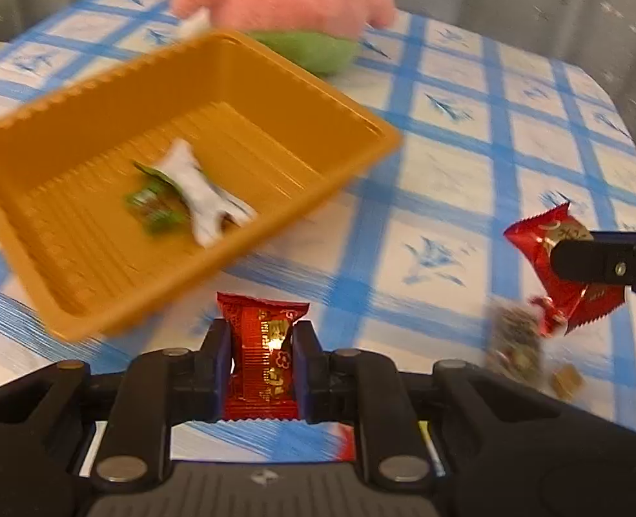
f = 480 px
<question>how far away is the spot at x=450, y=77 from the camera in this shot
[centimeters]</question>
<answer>About 56.0 centimeters</answer>
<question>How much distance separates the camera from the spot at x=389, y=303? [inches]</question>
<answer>About 13.1 inches</answer>
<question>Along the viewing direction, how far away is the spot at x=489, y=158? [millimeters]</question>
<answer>About 457 millimeters</answer>
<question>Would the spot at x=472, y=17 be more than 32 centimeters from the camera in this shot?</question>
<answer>Yes</answer>
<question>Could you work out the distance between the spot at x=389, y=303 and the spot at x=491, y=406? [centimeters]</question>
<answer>About 24.8 centimeters</answer>
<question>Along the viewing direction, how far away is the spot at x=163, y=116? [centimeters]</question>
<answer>About 40.5 centimeters</answer>
